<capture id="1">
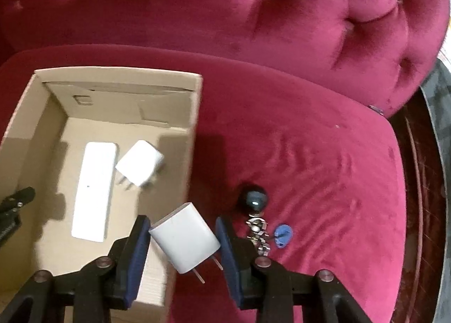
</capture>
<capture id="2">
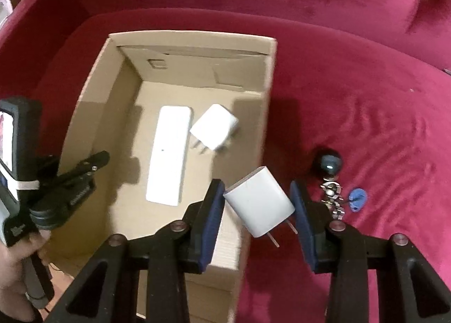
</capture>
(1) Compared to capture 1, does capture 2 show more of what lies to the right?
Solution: no
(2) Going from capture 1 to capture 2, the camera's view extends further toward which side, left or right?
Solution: left
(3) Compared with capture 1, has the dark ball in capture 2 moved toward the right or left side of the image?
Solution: right
